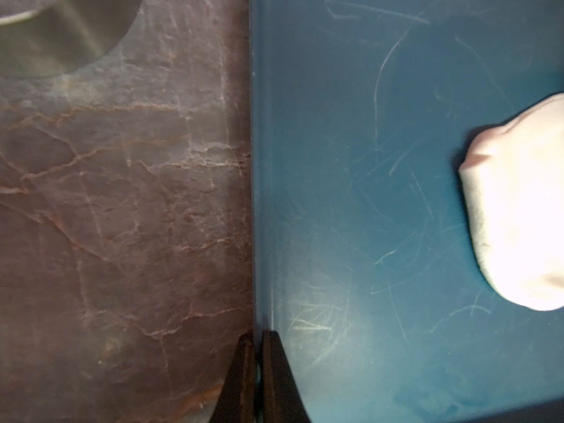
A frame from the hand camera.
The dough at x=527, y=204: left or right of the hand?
right
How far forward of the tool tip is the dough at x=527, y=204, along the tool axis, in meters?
0.034 m.
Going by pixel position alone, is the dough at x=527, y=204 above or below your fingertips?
Above.
